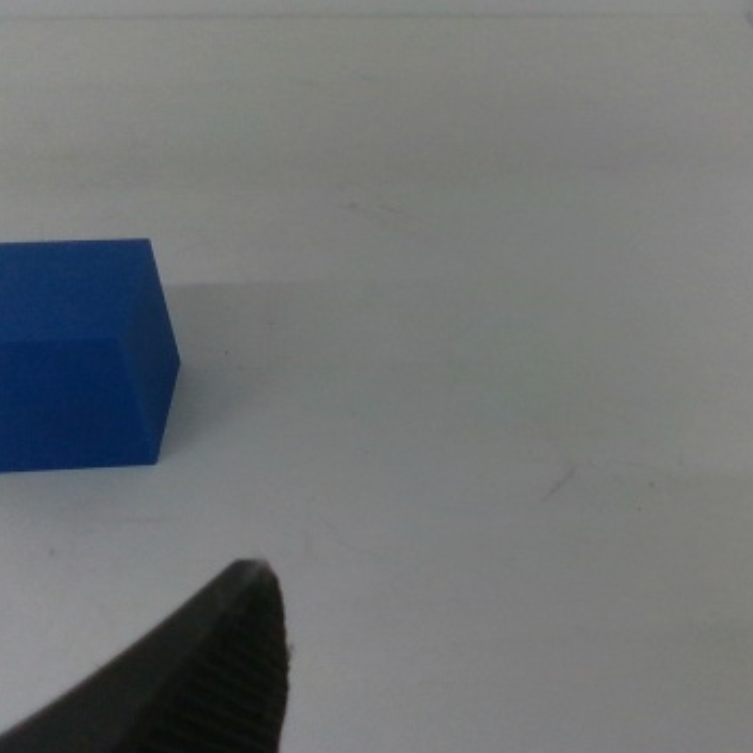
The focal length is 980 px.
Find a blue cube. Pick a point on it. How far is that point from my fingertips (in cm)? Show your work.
Where the fingertips would meet: at (546, 624), depth ≈ 11.9 cm
Blue cube: at (59, 355), depth ≈ 27.5 cm
Forward = object depth − fingertip depth = 27.5 − 11.9 = 15.6 cm
Right of the fingertips ≈ -12.7 cm
Down from the fingertips ≈ -3.4 cm
Total distance = √(forward² + right² + down²) = √(15.6² + (-12.7)² + (-3.4)²) = 20.4 cm
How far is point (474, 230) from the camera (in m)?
0.416
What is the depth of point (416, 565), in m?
0.277
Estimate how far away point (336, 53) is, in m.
0.557
